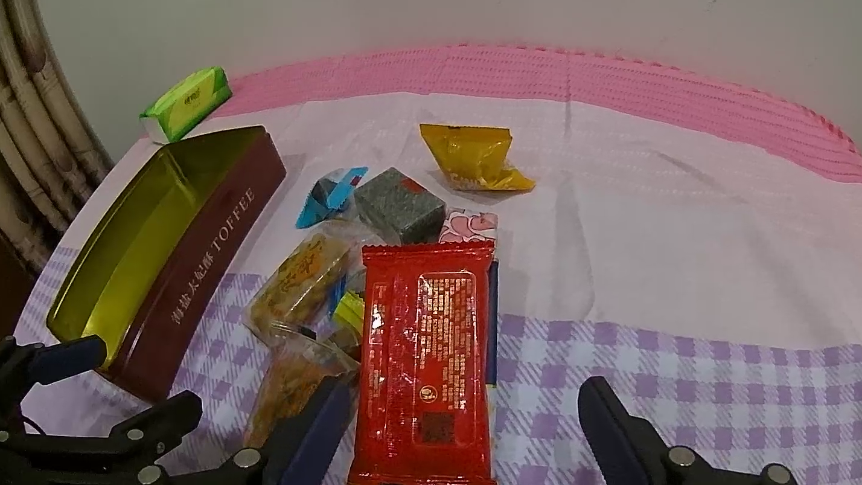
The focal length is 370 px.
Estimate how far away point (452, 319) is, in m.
0.158
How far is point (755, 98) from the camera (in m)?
0.334
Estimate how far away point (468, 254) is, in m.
0.170
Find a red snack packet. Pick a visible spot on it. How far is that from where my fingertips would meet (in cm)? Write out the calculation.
Where the fingertips would meet: at (466, 385), depth ~ 12.9 cm
Red snack packet: at (424, 419), depth ~ 14.3 cm
Forward = object depth - fingertip depth = 14.3 - 12.9 = 1.4 cm
Right of the fingertips ~ -1.7 cm
Down from the fingertips ~ 1.8 cm
Total distance = sqrt(forward**2 + right**2 + down**2) = sqrt(1.4**2 + (-1.7)**2 + 1.8**2) = 2.8 cm
